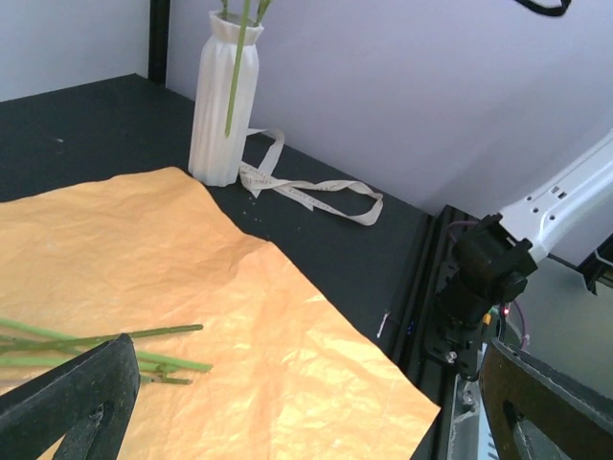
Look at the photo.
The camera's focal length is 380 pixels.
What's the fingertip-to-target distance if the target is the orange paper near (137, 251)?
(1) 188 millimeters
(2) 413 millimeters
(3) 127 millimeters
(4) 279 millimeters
2

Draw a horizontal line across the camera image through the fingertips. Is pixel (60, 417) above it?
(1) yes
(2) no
2

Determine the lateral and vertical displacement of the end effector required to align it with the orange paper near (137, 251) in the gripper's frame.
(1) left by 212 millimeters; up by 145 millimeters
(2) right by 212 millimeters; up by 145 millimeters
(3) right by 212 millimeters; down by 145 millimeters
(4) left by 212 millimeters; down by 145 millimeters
4

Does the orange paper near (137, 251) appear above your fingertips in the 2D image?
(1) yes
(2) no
1

